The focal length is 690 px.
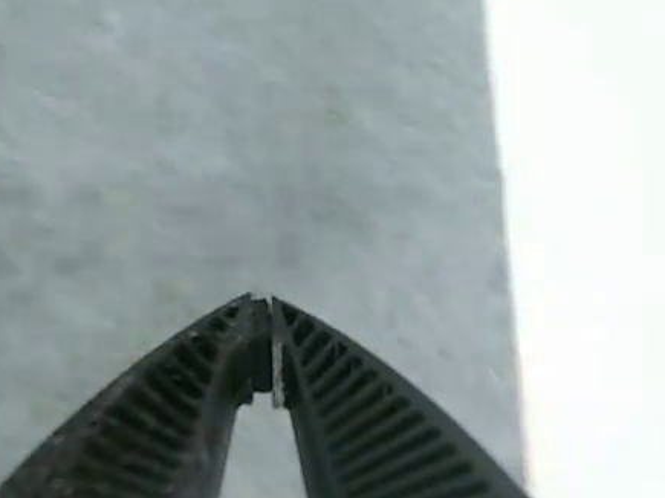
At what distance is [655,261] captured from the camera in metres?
0.35

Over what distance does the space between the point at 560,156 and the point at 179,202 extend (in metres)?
0.22

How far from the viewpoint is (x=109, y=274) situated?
0.864 ft

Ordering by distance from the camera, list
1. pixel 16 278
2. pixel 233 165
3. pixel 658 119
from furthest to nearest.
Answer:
pixel 658 119 > pixel 233 165 > pixel 16 278

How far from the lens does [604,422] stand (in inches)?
14.86

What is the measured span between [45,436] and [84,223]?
3.03 inches

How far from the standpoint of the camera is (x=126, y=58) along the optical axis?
0.27m

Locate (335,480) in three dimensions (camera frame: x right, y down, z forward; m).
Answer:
(0.000, 0.030, 0.091)

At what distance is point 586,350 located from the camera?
15.05 inches

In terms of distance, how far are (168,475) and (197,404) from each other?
0.01 metres

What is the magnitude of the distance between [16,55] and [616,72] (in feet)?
0.94

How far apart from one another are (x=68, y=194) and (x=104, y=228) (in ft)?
0.06

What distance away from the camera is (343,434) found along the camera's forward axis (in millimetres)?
98

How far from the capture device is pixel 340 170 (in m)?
0.33

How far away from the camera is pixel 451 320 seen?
356mm

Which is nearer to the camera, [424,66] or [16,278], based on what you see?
[16,278]

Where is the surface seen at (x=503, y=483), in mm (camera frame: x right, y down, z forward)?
(21, 29, 89)

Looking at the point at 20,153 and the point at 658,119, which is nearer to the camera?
the point at 20,153

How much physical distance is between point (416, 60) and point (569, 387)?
197mm

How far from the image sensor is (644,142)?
35.2cm

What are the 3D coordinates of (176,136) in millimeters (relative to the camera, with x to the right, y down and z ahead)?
(-64, -46, 283)

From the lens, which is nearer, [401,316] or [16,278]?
[16,278]

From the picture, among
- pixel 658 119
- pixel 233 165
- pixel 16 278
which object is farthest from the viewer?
pixel 658 119
